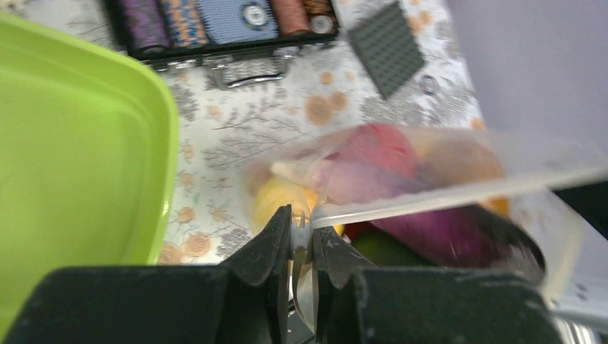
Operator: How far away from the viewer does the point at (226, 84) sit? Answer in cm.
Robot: 39.7 cm
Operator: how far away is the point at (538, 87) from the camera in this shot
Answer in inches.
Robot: 22.3 in
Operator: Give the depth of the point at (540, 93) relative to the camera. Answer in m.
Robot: 0.566 m
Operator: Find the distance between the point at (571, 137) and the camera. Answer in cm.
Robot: 55.0 cm
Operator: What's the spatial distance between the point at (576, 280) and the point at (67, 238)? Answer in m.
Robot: 0.573 m
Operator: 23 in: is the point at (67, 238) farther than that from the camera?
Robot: nope
